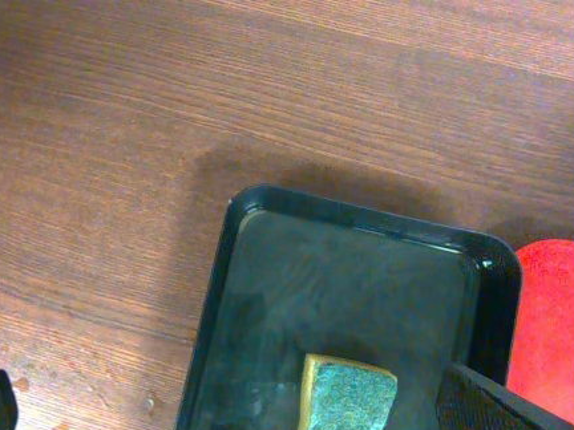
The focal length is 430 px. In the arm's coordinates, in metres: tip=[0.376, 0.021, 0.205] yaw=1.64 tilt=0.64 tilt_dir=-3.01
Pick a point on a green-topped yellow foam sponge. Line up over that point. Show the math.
Green-topped yellow foam sponge: at (348, 393)
Where the gripper would land: (241, 342)
Gap right in the picture ≈ 0.067 m
Gap up in the picture ≈ -0.029 m
Picture right, in the arm's axes = (cos(yaw), sin(yaw)) = (cos(1.64), sin(1.64)) = (-0.069, 0.998)
Picture up, in the arm's axes = (-sin(yaw), cos(yaw)) = (-0.998, -0.069)
Move = gap right × picture right + gap up × picture up = 0.067 × (-0.069, 0.998) + (-0.029) × (-0.998, -0.069) = (0.024, 0.069) m
New position = tip + move = (0.376, 0.021) + (0.024, 0.069) = (0.400, 0.090) m
Distance to move = √(0.024² + 0.069²) = 0.073 m
Lined up before moving (within 0.02 m)? 0.073 ≥ 0.02, so no
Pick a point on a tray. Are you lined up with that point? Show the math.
Tray: at (354, 283)
Where the gripper would land: (241, 342)
Gap right in the picture ≈ 0.080 m
Gap up in the picture ≈ 0.042 m
Picture right, in the arm's axes = (cos(yaw), sin(yaw)) = (cos(1.64), sin(1.64)) = (-0.069, 0.998)
Picture up, in the arm's axes = (-sin(yaw), cos(yaw)) = (-0.998, -0.069)
Move = gap right × picture right + gap up × picture up = 0.080 × (-0.069, 0.998) + 0.042 × (-0.998, -0.069) = (-0.047, 0.077) m
New position = tip + move = (0.376, 0.021) + (-0.047, 0.077) = (0.329, 0.098) m
Distance to move = √((-0.047)² + 0.077²) = 0.090 m
Lined up (within 0.02 m)? 0.090 ≥ 0.02, so no
